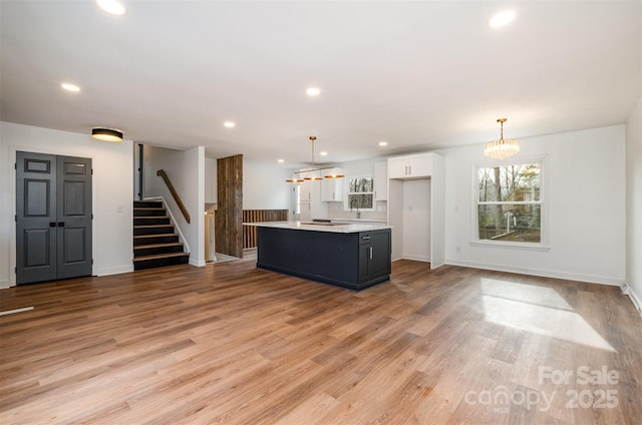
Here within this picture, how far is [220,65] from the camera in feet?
8.59

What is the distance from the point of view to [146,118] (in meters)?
4.21

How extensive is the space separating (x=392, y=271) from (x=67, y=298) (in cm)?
532

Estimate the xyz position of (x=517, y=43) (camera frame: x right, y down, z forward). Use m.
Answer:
(1.57, -1.36, 2.26)

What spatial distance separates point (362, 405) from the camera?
184cm

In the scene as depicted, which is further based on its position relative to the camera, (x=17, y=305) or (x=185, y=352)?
(x=17, y=305)

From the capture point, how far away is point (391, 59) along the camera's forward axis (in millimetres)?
2506

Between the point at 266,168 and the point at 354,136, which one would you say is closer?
the point at 354,136

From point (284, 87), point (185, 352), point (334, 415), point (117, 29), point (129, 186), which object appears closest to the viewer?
point (334, 415)

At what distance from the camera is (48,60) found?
2.54 m

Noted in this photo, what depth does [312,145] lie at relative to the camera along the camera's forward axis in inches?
240

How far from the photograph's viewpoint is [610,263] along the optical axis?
464cm

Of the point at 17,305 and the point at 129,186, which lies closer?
the point at 17,305

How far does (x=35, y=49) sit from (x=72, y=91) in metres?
0.96

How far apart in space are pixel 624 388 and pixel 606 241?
3749 mm

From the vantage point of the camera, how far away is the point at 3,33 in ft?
7.09

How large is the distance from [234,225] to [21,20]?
5.25 m

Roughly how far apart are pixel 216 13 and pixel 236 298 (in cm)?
338

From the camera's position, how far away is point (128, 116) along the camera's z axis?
411 cm

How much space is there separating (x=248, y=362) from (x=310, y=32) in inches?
105

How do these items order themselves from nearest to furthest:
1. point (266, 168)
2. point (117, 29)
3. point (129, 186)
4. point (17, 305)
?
point (117, 29) → point (17, 305) → point (129, 186) → point (266, 168)

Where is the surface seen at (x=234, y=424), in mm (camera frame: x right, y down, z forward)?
(-516, 1263, 1678)

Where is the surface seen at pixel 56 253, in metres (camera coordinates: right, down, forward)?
(-4.62, 0.71, 4.93)
